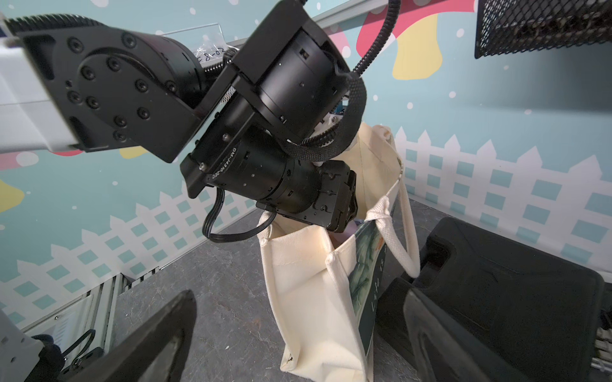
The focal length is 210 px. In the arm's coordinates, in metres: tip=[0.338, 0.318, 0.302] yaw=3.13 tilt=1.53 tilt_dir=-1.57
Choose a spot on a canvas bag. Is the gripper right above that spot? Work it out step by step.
Canvas bag: pixel (317, 356)
Where the gripper would land: below the image
Gap right in the image ~ -0.034 m
Gap up in the image ~ 0.093 m
Image right, in the arm's axes = (cos(yaw), sin(yaw)) = (cos(3.13), sin(3.13)) = (-1.000, 0.012)
Image up, in the arm's axes = (-sin(yaw), cos(yaw)) = (-0.012, -1.000)
Move = gap right * image right + gap up * image up = -0.034 * (-1.000, 0.012) + 0.093 * (-0.012, -1.000) = (0.033, -0.093) m
New position = tip + move = (0.338, 0.318) + (0.033, -0.093) = (0.371, 0.225) m
Distance to move = sqrt(0.033**2 + (-0.093)**2) = 0.099 m
Lined up (within 0.02 m)? 0.099 >= 0.02, so no
